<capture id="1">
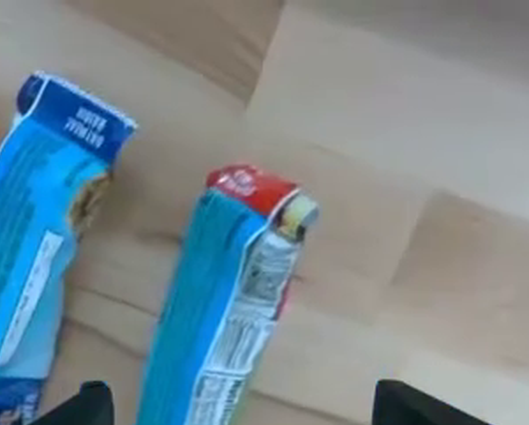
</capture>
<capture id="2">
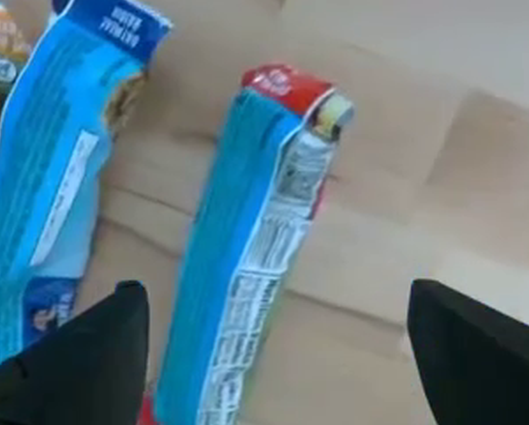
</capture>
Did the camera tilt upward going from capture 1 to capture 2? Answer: No
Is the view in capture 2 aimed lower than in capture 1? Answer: Yes
